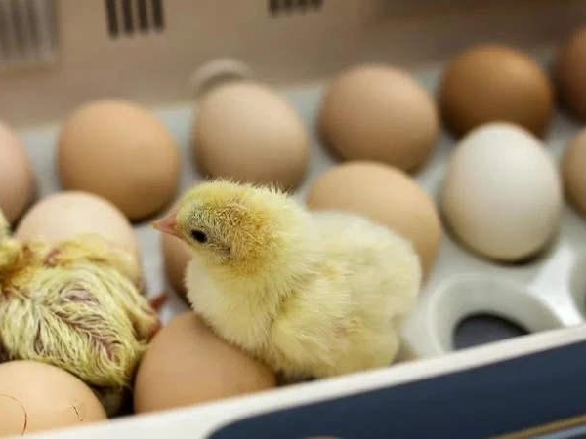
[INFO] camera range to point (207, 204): 0.379 meters
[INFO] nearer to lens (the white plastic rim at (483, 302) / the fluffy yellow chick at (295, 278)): the fluffy yellow chick
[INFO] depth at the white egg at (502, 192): 0.451 meters
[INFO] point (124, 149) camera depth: 0.456 meters
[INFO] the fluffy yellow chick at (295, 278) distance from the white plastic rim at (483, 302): 0.114 meters
